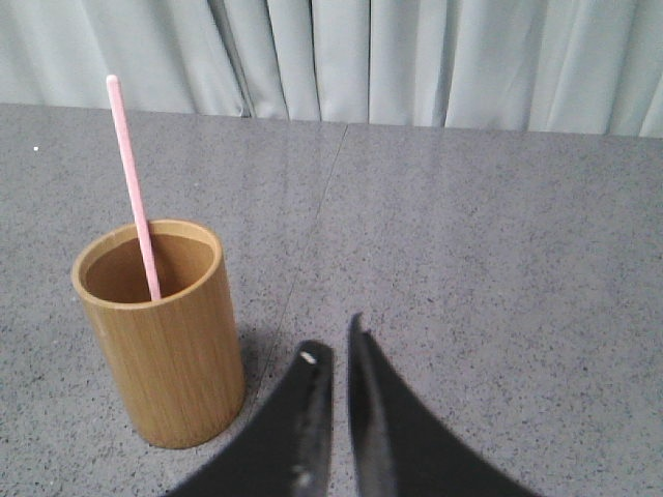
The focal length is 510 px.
Tell me whether the chopstick or the bamboo holder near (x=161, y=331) is closer to the end effector's fingertips.
the bamboo holder
